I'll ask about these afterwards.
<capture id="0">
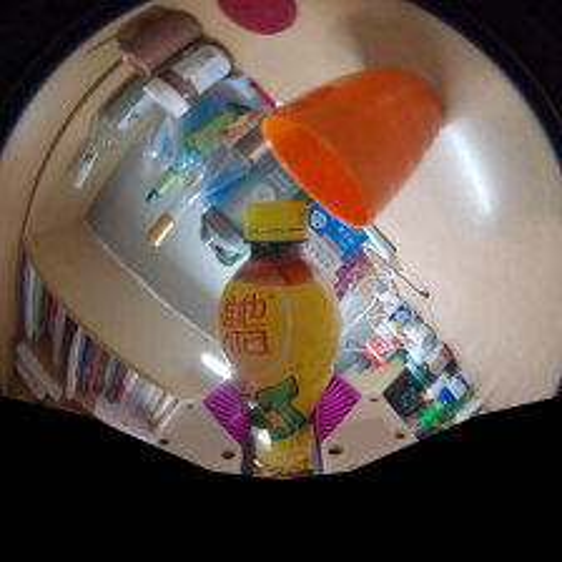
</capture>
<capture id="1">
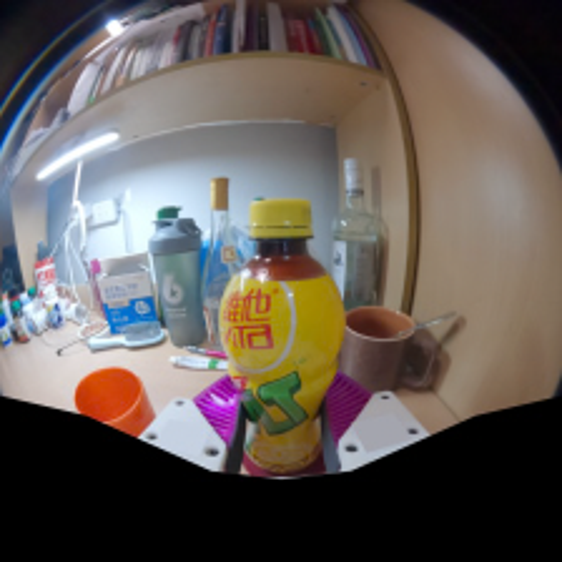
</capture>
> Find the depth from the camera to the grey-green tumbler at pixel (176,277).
around 31.8cm
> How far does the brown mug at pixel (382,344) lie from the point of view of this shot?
around 20.3cm
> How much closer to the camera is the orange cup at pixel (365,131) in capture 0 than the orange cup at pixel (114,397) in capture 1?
7.0cm
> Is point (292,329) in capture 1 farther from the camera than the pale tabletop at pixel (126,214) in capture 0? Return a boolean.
false
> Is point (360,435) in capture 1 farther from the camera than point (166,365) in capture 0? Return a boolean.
false
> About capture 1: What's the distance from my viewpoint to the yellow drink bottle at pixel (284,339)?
around 8.2cm
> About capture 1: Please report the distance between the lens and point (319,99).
around 33.8cm
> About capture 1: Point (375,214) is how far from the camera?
around 34.7cm
